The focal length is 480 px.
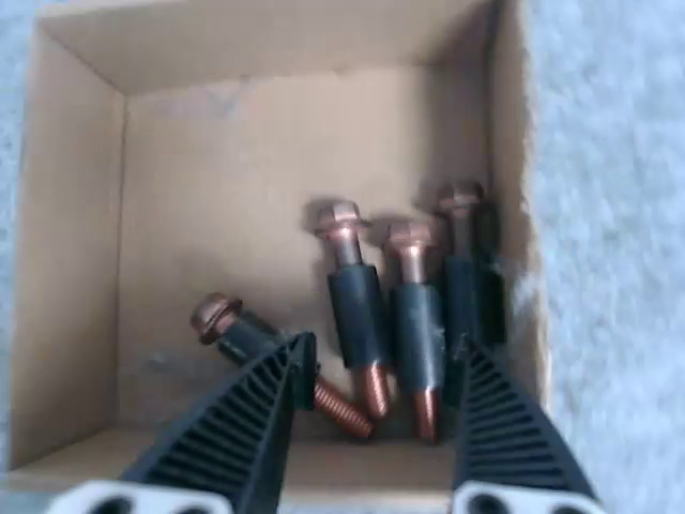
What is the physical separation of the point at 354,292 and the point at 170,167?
0.10 m

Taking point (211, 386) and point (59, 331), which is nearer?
point (59, 331)

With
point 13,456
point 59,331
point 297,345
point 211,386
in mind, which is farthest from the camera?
point 211,386

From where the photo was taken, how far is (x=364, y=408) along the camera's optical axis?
17.3cm

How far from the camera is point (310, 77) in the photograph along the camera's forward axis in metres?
0.20

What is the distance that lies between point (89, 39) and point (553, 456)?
0.19 metres

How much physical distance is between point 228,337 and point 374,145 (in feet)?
0.30

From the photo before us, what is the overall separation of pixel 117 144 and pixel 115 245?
43 millimetres

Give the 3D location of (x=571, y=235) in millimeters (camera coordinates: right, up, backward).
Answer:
(77, 8, -173)

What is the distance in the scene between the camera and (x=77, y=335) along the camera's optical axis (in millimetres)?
172

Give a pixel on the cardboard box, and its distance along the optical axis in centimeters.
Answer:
[75,245], 17.3 centimeters

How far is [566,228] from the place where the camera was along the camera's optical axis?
6.82 inches

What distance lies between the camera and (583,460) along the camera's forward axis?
6.37 inches

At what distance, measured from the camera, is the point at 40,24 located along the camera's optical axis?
0.528 feet

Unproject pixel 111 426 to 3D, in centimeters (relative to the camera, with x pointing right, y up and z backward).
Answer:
(-9.4, -6.6, -18.8)

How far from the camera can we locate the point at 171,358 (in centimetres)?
19.1

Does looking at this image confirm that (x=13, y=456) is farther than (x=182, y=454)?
Yes

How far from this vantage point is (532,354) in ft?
0.43
